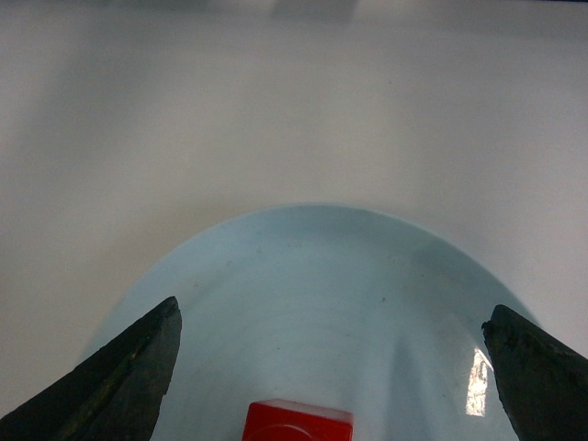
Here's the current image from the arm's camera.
[request] Report the depth value at the blue plate near (x=321, y=275). [mm] Digits only.
[reply] 160
[request] Camera distance of the surface at (x=94, y=176)? [mm] Digits only.
[reply] 207
[request] By how much does the camera's distance to the surface at (x=64, y=19) exceed its distance to the surface at (x=234, y=358)? [mm] Digits only.
[reply] 122
[request] How much distance separates the camera from the surface at (x=15, y=128)? [mm] Digits only.
[reply] 232
[request] Measure the straight-line distance from the blue plate near (x=321, y=275) to the surface at (x=234, y=358). [mm] Digits only.
[reply] 50
[request] I'm trying to tell which is farther from the camera, the surface at (x=460, y=356) or the surface at (x=302, y=34).
[reply] surface at (x=302, y=34)
[request] Can you estimate how far the surface at (x=460, y=356) is from the surface at (x=94, y=176)? [mm] Digits only.
[reply] 205
[request] Can you tell how far the surface at (x=72, y=45) is from the camera? [mm] Digits only.
[reply] 259
